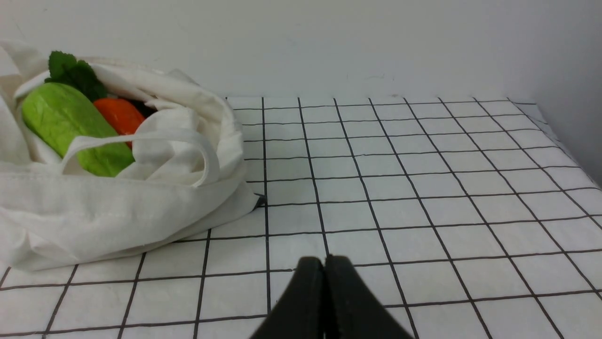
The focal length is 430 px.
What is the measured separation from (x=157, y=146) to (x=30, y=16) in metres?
0.29

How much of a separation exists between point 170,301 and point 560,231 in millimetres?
321

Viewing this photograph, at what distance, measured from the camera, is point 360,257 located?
0.34m

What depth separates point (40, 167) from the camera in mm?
291

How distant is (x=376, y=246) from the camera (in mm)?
345

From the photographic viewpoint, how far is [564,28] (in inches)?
20.94

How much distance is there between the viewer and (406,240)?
35.2 cm

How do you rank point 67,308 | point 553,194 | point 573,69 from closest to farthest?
point 67,308, point 553,194, point 573,69

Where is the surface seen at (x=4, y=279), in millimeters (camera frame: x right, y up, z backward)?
(-215, -72, -301)

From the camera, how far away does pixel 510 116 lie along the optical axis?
550 mm

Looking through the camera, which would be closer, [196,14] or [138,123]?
[138,123]

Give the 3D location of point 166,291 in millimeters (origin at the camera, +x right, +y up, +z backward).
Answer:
(-101, -80, -301)

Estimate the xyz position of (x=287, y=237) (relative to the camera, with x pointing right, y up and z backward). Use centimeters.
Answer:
(-1.8, -5.0, -35.0)

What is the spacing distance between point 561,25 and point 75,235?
1.879 feet

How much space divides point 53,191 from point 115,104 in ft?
0.37

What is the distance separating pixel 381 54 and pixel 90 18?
349 millimetres

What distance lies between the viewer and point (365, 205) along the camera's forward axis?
0.39 metres

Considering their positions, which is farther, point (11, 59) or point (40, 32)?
point (40, 32)

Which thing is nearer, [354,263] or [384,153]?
[354,263]

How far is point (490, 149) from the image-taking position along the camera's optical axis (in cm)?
47.9

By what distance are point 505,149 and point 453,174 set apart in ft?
0.29

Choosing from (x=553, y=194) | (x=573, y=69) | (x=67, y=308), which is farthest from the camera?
(x=573, y=69)

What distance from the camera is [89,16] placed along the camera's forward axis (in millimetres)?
493
